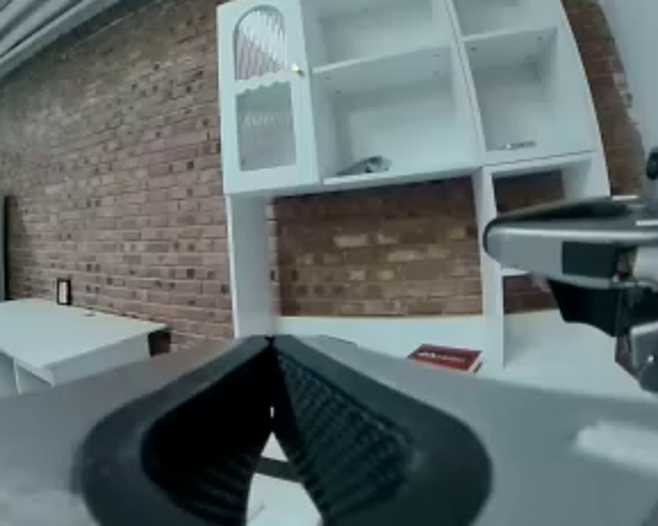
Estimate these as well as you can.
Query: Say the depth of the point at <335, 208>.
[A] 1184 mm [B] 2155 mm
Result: A
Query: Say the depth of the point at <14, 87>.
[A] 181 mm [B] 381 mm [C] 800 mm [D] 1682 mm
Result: D
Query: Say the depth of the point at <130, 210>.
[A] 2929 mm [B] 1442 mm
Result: B
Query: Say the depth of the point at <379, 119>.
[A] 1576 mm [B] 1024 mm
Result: B
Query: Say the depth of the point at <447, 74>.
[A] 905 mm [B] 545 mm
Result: A
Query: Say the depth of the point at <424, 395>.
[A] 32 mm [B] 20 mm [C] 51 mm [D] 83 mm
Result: D
